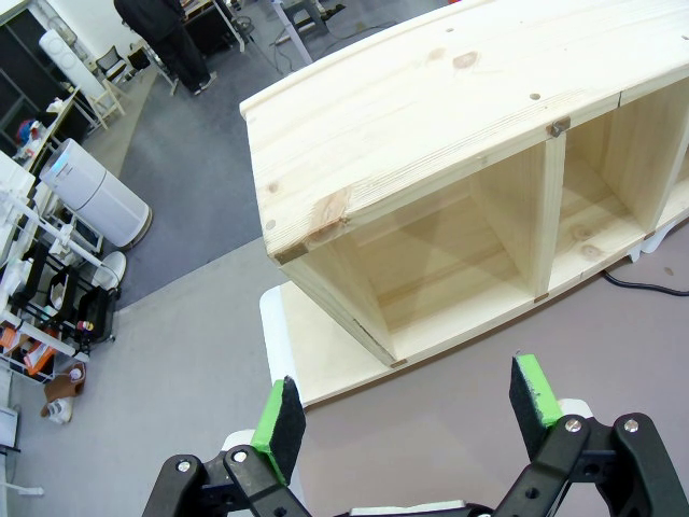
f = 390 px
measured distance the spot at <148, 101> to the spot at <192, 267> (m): 2.88
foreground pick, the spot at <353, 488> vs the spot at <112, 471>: spot at <353, 488>
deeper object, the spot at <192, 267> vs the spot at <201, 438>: spot at <192, 267>
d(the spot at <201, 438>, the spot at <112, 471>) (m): 0.68
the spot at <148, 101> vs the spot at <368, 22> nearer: spot at <368, 22>
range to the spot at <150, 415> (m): 1.68
